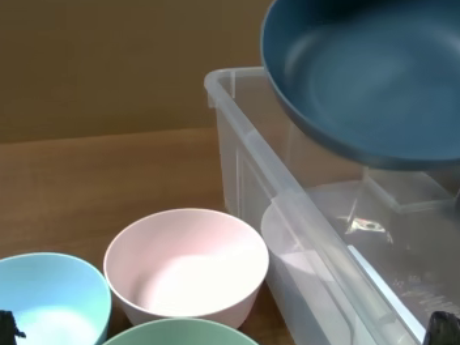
gripper left or right of the container near (395, 247)?

Left

In this photo, is the gripper on the left or the right side of the pale pink cup?

Right

Which side of the image would the dark blue round bowl near (409, 96) move toward on its way to the light blue bowl near (46, 286), the left or the right?

Left

